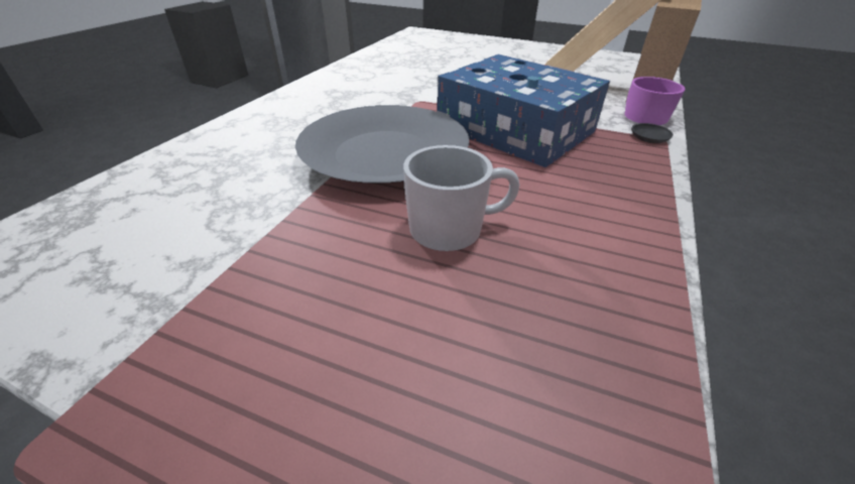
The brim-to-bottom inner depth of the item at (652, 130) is 0.7 cm.
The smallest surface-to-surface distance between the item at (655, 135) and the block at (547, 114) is 4.8 cm.
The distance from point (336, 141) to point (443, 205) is 26.7 cm.
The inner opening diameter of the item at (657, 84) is 6.8 cm.
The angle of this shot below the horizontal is 40 degrees.
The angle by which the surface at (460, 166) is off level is 88 degrees.
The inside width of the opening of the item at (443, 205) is 7.3 cm.
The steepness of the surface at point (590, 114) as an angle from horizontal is 90 degrees.
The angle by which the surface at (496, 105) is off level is 90 degrees.
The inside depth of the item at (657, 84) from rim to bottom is 4.9 cm.
